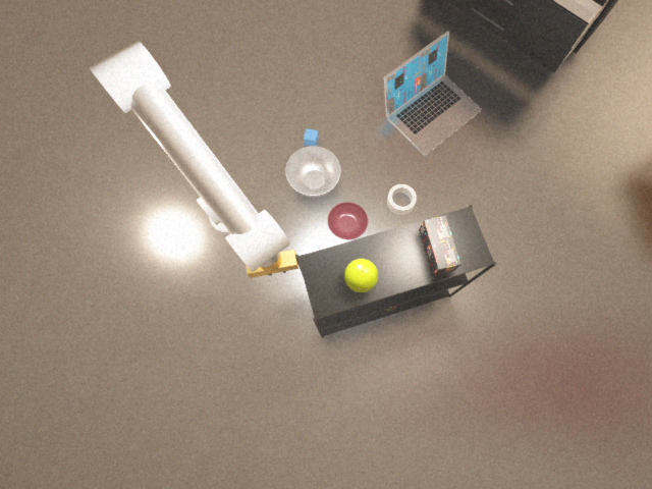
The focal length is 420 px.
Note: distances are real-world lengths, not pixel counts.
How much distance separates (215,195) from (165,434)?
0.849 metres

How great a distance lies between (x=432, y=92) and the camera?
1.706 m

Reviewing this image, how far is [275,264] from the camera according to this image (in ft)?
3.645

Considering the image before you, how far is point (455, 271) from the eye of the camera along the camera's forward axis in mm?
1026

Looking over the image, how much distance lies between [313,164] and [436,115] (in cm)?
53.9

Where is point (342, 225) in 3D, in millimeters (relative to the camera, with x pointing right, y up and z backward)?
(64, 69, -1556)

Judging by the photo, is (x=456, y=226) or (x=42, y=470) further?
(x=42, y=470)

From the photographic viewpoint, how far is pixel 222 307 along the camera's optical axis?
148.7cm

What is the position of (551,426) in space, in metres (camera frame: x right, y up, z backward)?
(0.742, -0.599, -1.330)

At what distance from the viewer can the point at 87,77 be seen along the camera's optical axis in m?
1.777

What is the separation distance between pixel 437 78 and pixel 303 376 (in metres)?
1.278

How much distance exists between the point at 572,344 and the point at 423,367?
0.533 meters

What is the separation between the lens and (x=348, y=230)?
1549mm

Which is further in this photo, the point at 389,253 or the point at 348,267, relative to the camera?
the point at 389,253

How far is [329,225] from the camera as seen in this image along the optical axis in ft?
5.015

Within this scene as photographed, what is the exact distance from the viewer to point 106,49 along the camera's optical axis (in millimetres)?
1817

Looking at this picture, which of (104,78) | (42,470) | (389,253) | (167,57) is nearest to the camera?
(104,78)
